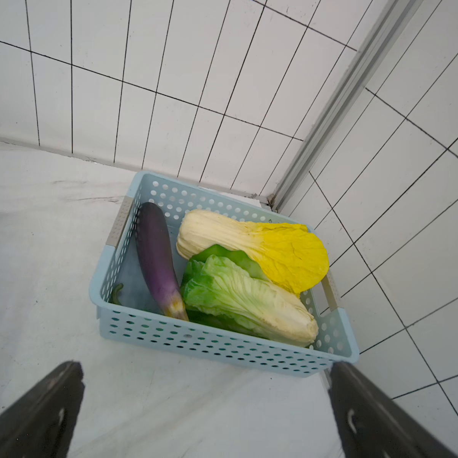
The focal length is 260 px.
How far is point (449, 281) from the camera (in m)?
0.30
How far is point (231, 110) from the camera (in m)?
0.48
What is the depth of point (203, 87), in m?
0.45
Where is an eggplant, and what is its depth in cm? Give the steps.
Pixel: (151, 231)
Edge pixels: (140, 267), (172, 260)
Size in the image = √((172 - 140)² + (267 - 260)²) = 33 px
Actual size ≈ 4.0 cm
Depth = focal length × actual size / size in the image = 260 × 4.0 / 33 = 31.5 cm
